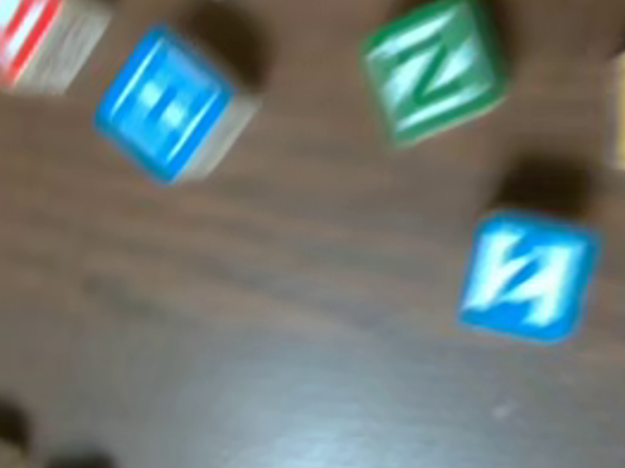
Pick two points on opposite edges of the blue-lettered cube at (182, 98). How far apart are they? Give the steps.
True size ≈ 3.4 cm
Edge pixels: (136, 159), (210, 62)
Size in the image = sqrt((210 - 136)^2 + (159 - 62)^2) = 122 px
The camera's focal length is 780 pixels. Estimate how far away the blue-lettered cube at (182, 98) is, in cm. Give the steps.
Depth = focal length * true size / size in the image = 780 * 3.4 / 122 = 21.7 cm
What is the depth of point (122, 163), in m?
0.253
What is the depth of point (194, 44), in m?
0.239
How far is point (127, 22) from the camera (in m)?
0.241
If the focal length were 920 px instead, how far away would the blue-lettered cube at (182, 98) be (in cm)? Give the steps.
Depth = focal length * true size / size in the image = 920 * 3.4 / 122 = 25.6 cm
